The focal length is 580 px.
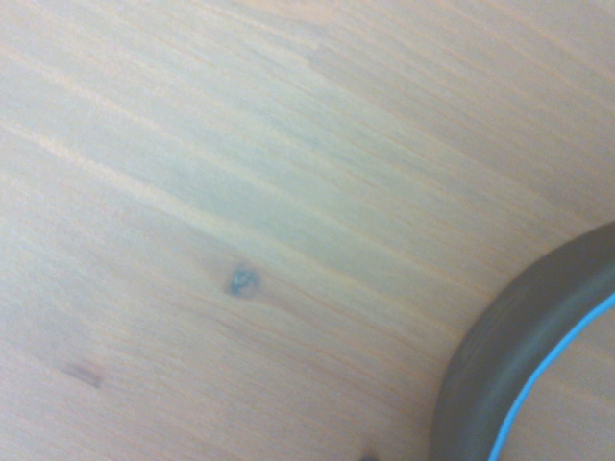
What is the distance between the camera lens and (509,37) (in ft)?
0.496

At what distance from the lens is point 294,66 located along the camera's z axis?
15.0cm

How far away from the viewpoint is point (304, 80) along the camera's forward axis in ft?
0.494

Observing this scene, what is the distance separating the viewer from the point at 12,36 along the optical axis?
14.6 centimetres

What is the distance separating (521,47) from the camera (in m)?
0.151
